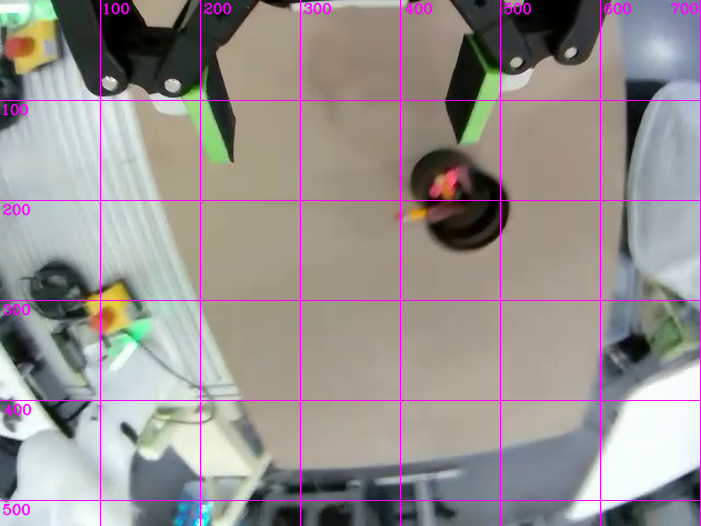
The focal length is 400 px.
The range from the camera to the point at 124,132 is 54.9 centimeters.
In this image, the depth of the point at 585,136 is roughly 41.1 centimeters.
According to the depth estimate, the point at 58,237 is 63.3 centimeters from the camera.
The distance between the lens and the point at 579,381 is 58.1 centimeters.
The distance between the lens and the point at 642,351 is 167.7 centimeters.
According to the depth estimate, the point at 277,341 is 55.1 centimeters from the camera.
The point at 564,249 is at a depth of 47.6 centimeters.
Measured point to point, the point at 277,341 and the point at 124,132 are 41.3 centimeters apart.
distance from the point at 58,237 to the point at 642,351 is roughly 244.5 centimeters
